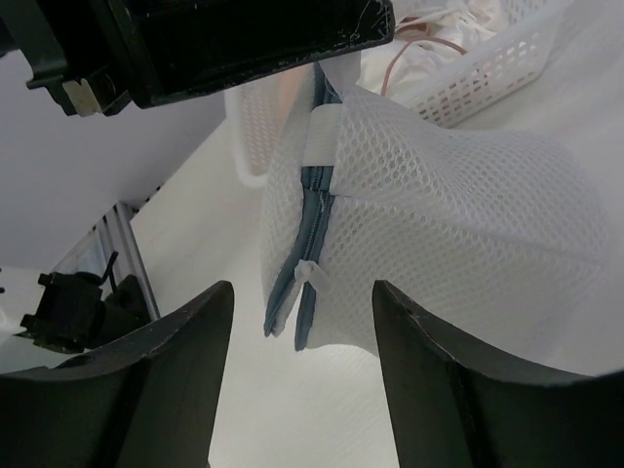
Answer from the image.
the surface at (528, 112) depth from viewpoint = 37.0 centimeters
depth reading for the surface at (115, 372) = 6.4 centimeters
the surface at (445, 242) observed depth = 17.5 centimeters
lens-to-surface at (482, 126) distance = 39.0 centimeters
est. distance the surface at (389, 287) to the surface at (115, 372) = 9.4 centimeters
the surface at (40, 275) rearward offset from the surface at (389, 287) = 28.6 centimeters
